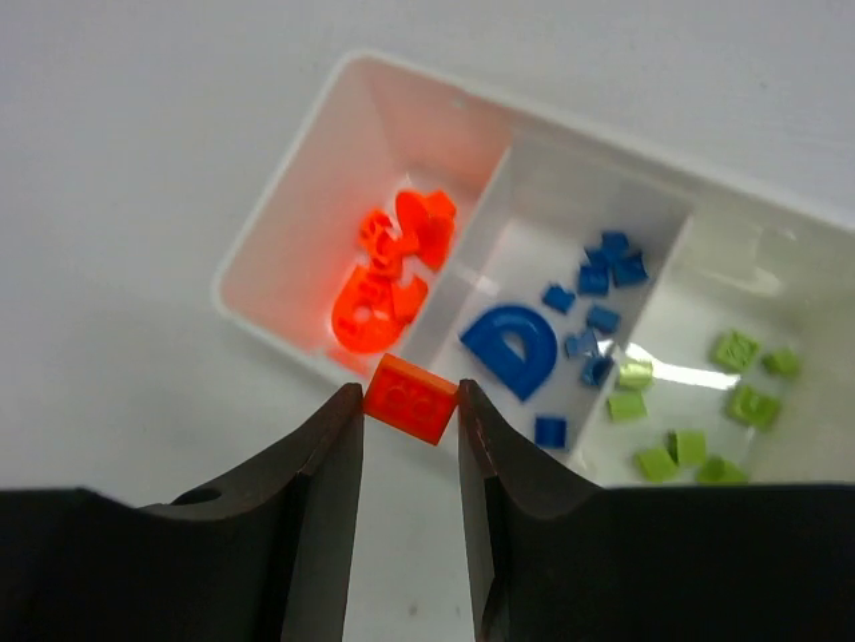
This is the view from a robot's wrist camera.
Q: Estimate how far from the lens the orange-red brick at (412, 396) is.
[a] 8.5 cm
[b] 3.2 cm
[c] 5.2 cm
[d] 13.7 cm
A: [d]
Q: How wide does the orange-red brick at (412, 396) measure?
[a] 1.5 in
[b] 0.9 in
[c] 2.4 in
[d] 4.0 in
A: [b]
